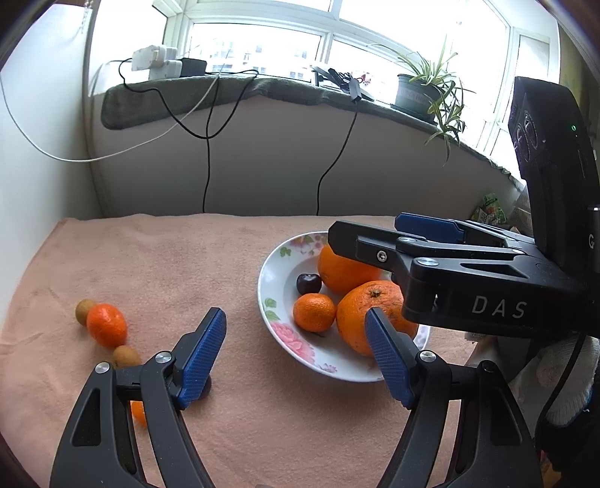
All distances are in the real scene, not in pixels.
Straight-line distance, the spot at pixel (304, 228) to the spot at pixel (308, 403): nine inches.
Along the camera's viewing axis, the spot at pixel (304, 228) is thirteen inches out.
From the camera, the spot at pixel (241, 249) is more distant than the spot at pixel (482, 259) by eight inches.
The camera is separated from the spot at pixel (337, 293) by nine inches.
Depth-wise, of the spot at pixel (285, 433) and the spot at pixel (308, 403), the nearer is the spot at pixel (285, 433).
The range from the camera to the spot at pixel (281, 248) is ten inches.
